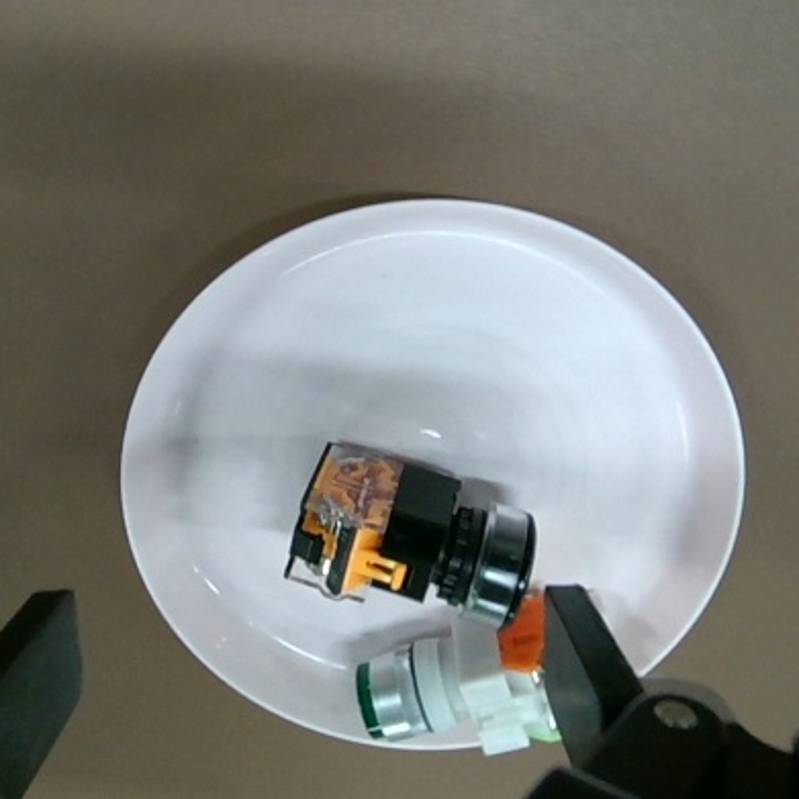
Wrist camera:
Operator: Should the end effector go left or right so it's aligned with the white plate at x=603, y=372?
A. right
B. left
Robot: A. right
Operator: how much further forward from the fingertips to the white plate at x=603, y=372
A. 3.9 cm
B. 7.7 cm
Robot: B. 7.7 cm
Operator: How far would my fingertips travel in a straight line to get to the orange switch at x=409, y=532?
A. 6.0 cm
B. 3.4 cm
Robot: A. 6.0 cm
